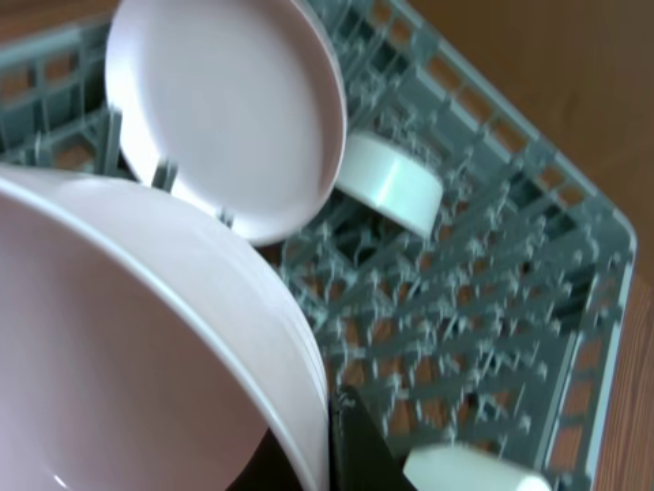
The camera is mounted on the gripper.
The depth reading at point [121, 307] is 0.12 metres.
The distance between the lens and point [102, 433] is 0.12 metres.
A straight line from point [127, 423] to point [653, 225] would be 0.71 metres long.
